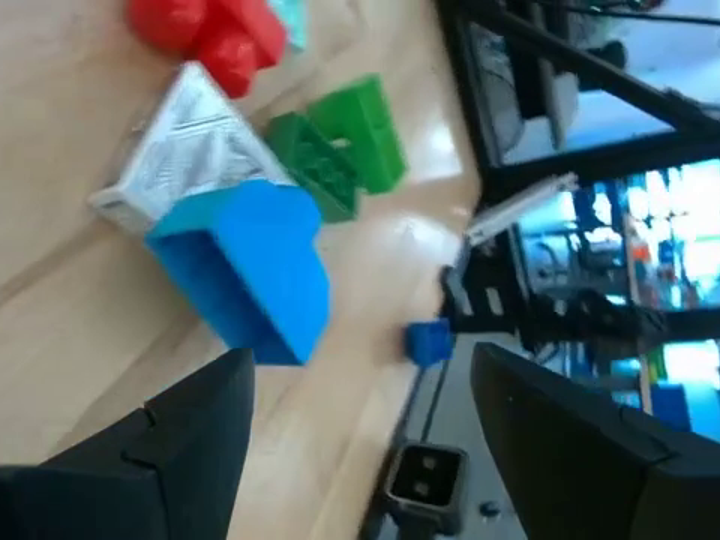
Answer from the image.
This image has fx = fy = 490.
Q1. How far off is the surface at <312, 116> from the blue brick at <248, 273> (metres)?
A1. 0.159 metres

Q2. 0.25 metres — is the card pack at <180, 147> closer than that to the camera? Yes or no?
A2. yes

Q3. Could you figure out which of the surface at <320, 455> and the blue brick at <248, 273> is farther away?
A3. the surface at <320, 455>

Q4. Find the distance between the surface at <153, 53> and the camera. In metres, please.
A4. 0.183 metres

